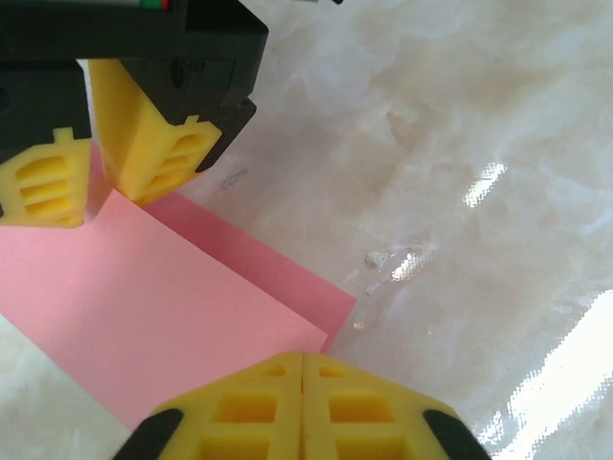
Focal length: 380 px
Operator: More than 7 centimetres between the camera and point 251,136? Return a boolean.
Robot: True
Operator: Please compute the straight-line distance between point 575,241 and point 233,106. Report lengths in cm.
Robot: 12 centimetres.
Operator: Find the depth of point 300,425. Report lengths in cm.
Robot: 6 centimetres.
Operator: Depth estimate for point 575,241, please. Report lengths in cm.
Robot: 13 centimetres.
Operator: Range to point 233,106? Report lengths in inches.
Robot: 4 inches.
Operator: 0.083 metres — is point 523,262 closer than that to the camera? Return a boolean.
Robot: False
